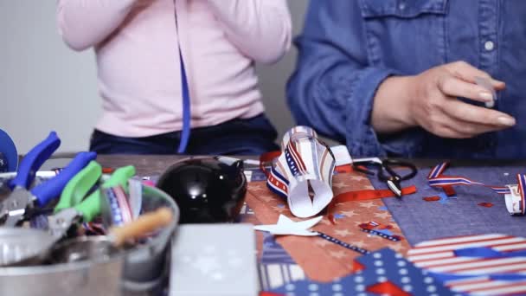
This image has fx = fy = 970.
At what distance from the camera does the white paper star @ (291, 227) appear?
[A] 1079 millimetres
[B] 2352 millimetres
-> A
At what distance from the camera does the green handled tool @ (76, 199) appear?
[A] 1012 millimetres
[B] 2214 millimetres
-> A
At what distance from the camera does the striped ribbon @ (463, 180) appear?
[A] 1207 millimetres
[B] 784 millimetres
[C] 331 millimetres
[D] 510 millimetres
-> A
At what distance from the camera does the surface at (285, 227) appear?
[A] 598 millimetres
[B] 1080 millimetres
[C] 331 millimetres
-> B
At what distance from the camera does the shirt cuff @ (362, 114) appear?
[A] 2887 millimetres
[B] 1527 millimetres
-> B
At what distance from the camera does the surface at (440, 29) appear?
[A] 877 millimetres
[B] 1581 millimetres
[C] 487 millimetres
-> B
